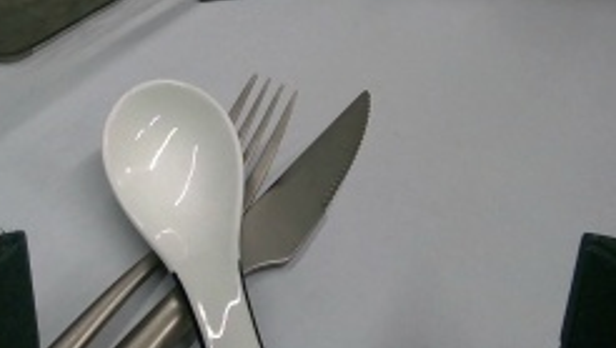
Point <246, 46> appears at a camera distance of ten inches.
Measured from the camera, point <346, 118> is nine inches away.
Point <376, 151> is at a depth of eight inches.
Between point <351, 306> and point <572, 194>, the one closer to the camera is point <351, 306>.
